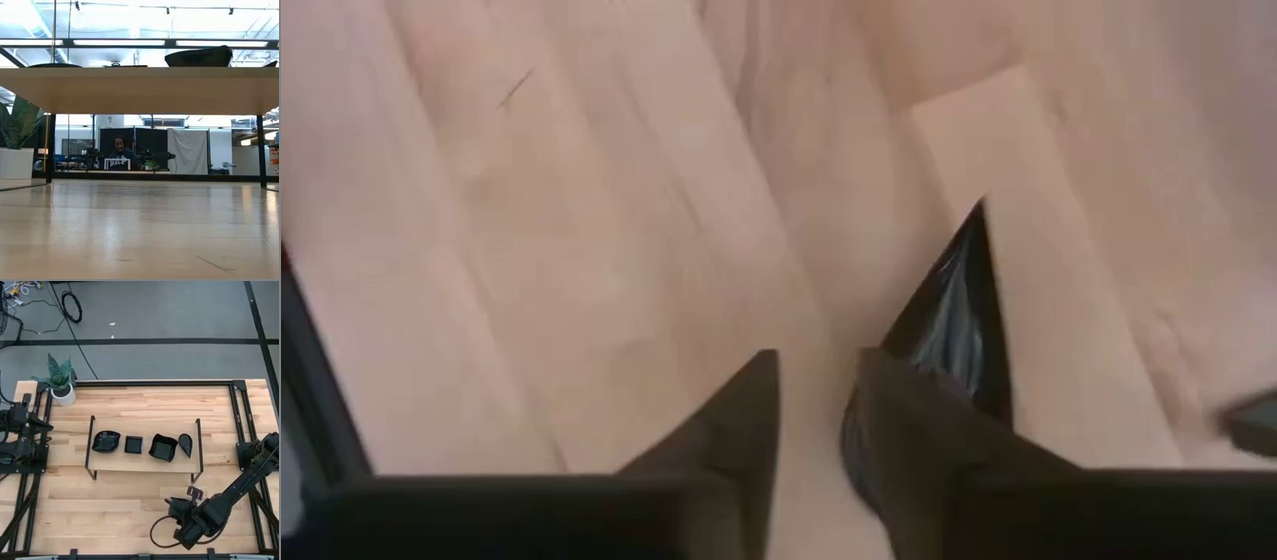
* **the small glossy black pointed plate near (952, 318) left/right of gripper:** right
